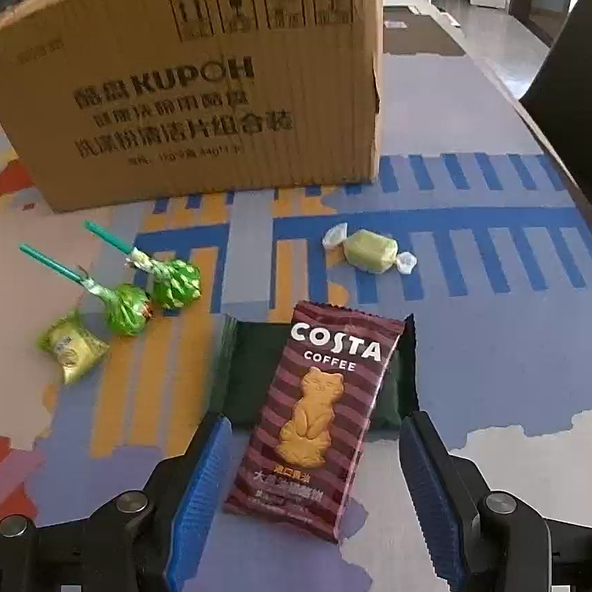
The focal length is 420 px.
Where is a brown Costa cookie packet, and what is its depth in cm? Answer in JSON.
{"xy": [313, 418], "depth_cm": 15.5}
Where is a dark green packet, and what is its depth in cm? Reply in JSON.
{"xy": [250, 371], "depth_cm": 17.9}
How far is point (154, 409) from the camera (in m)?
0.18
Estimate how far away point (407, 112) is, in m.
0.30
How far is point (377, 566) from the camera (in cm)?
13.8
